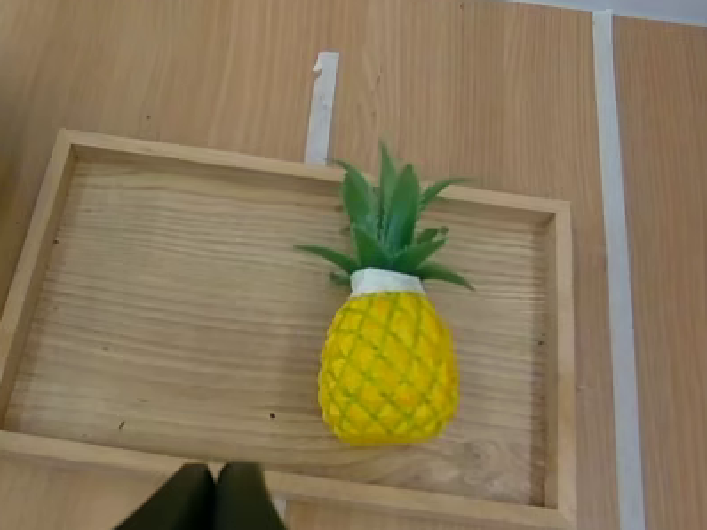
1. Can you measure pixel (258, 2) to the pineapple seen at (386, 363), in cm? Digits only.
25.5
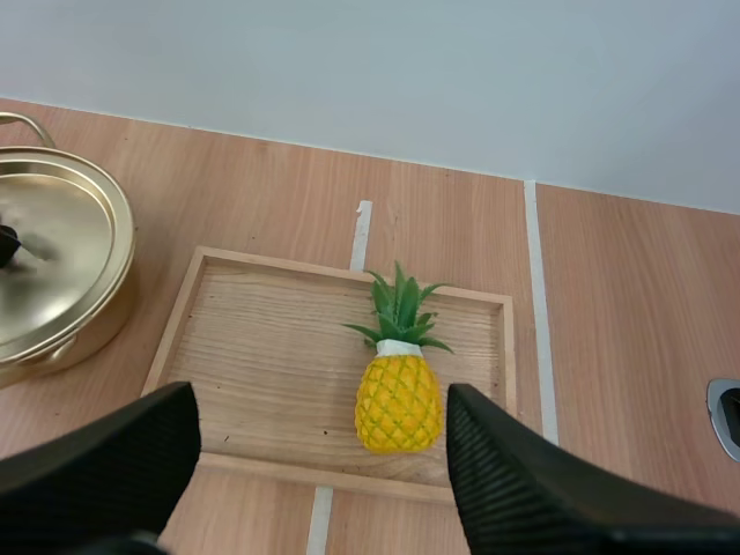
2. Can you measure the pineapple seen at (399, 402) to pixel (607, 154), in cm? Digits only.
31.9
